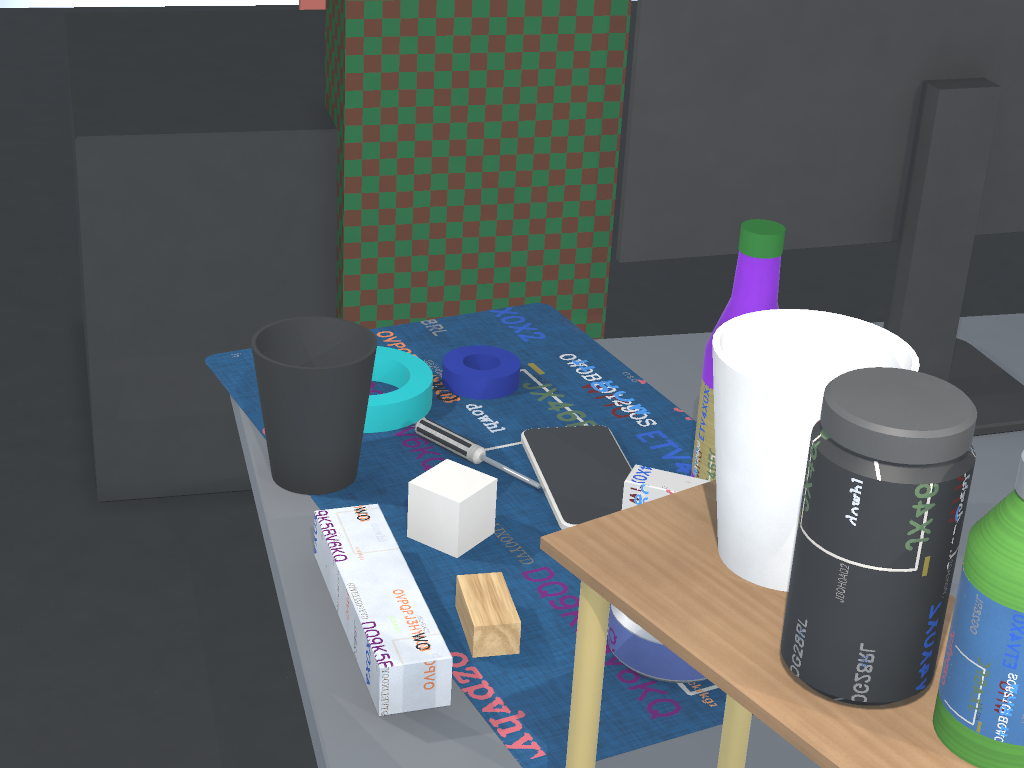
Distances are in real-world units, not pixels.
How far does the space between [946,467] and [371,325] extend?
6.720 feet

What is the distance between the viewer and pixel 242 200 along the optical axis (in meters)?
2.578

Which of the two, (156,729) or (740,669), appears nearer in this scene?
(740,669)

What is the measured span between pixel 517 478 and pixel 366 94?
1289 millimetres

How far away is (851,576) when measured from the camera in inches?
25.97

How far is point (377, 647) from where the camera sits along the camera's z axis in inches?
41.09

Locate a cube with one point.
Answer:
(451, 508)

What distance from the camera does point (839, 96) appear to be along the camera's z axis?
52.27 inches

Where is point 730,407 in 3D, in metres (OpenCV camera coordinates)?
(0.093, 0.010, 0.733)

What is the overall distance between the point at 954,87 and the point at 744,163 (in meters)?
0.173

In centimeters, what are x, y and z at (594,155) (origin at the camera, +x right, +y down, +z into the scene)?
(12.5, -34.7, 261.9)

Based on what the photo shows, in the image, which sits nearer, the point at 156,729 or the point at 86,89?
the point at 156,729

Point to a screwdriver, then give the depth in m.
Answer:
[462,447], 1.330 m

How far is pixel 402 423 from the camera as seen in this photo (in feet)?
4.516

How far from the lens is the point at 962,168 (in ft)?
4.464

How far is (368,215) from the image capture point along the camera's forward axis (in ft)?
8.435

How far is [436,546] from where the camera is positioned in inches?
47.86

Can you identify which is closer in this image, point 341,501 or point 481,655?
point 481,655

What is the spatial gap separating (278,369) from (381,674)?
280mm
